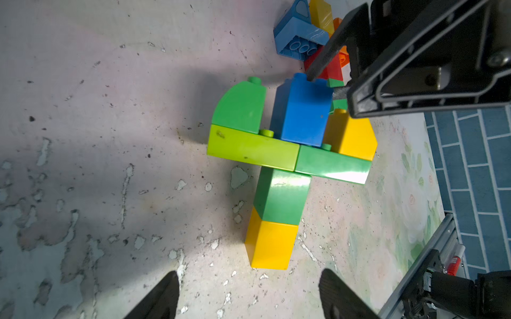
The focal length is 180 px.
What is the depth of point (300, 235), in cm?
20.8
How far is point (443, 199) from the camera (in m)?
0.539
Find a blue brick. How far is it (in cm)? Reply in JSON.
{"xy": [302, 113], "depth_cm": 12.2}
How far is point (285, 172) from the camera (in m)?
0.129
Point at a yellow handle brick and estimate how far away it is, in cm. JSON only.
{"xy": [272, 243], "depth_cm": 13.9}
